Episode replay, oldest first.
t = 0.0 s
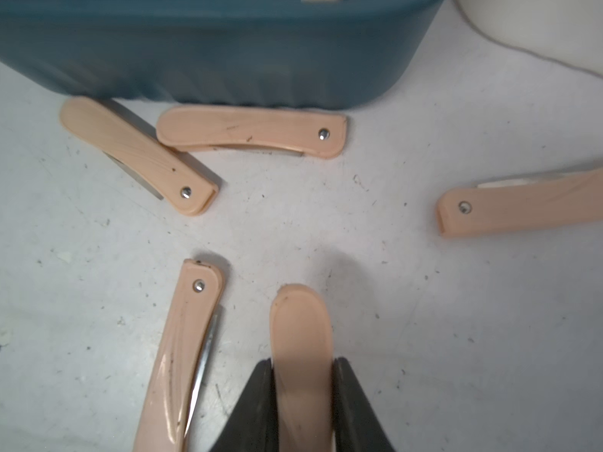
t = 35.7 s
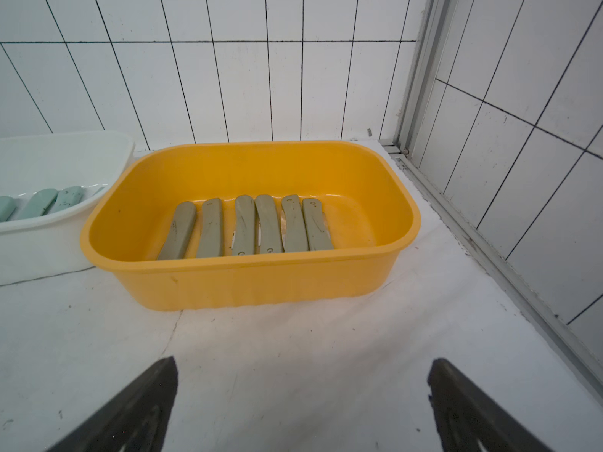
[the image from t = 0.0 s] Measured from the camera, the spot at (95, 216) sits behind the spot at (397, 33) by 5.5 cm.
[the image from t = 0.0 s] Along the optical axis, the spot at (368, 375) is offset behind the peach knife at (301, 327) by 2.5 cm.
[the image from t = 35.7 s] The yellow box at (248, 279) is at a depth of 17.6 cm.
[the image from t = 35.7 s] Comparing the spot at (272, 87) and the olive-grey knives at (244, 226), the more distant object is the spot at (272, 87).
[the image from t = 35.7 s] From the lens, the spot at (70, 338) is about 18.6 cm away.
